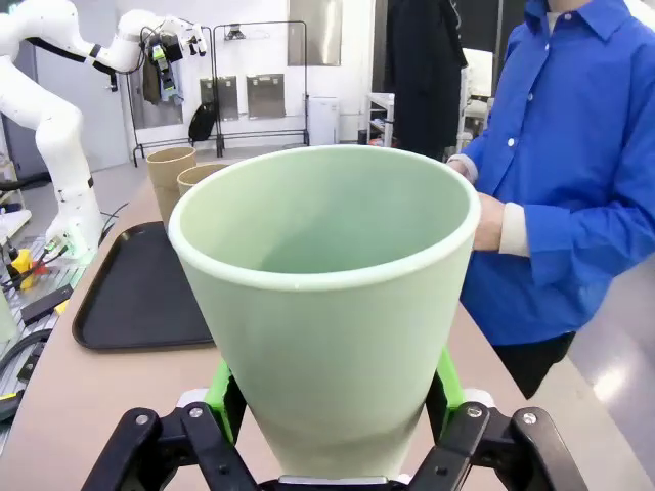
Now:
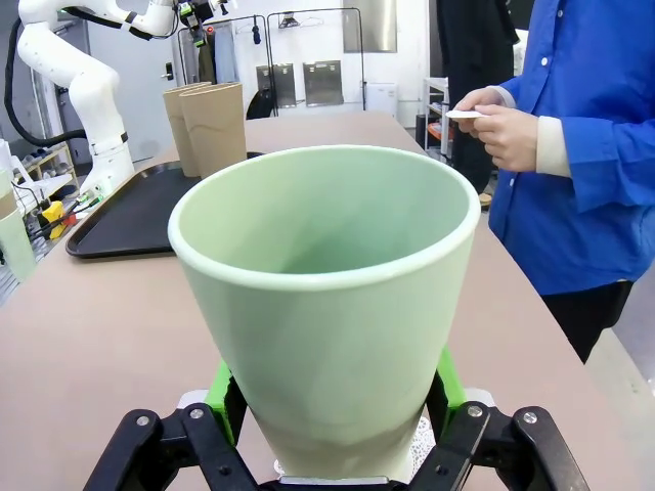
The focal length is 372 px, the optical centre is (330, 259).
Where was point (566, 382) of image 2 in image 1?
hidden
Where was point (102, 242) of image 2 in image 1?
[106, 330]
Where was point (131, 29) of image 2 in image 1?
[95, 63]
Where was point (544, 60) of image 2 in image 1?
[511, 141]
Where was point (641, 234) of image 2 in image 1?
[587, 298]
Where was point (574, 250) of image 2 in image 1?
[527, 310]
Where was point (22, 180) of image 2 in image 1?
out of view
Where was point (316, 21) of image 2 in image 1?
[262, 34]
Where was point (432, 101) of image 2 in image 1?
[374, 117]
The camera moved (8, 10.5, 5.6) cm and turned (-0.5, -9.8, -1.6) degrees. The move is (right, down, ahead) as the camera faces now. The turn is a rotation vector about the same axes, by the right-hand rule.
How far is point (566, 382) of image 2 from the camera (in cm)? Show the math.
Same point in image 1: hidden, so can't triangulate
Estimated depth ≈ 22.0 cm
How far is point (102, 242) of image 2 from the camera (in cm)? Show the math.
Same point in image 1: (106, 330)
Lens distortion: too large to triangulate
Estimated depth ≈ 43.2 cm
